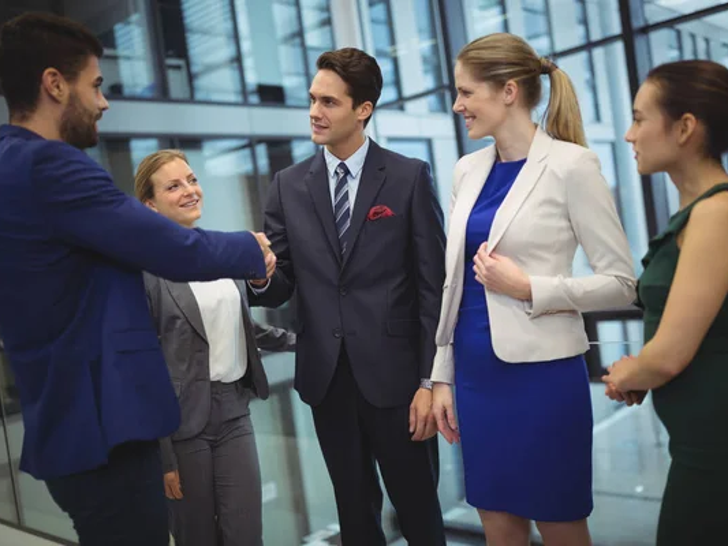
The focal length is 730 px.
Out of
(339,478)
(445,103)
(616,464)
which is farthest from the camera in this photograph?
(445,103)

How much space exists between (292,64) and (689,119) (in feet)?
36.4

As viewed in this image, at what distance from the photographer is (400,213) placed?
1.95m

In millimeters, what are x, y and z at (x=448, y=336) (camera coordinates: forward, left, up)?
(1800, -209, -157)

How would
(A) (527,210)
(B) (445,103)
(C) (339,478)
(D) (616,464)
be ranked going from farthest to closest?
(B) (445,103), (D) (616,464), (C) (339,478), (A) (527,210)

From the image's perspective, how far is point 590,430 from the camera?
1699 millimetres

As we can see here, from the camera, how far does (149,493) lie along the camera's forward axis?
4.98 feet

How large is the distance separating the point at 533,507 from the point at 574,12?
8755 mm

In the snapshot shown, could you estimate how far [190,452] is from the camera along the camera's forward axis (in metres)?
2.11

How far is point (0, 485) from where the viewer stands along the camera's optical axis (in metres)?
3.84

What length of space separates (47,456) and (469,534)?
1.72m

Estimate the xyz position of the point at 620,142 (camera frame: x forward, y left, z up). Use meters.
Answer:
(10.08, -3.54, 1.80)

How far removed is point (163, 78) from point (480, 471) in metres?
9.39

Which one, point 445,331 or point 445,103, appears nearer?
point 445,331

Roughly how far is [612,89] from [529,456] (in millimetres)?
8508

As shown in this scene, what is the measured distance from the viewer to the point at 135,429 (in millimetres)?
1432

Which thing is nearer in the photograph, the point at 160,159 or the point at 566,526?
the point at 566,526

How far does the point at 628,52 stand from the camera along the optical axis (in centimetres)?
764

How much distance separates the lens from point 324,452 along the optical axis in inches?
79.6

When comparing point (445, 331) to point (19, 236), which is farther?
point (445, 331)

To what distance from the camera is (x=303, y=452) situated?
299 cm

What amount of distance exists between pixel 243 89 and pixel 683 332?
34.8ft

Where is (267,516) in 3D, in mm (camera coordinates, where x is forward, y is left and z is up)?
(2876, 383, -963)
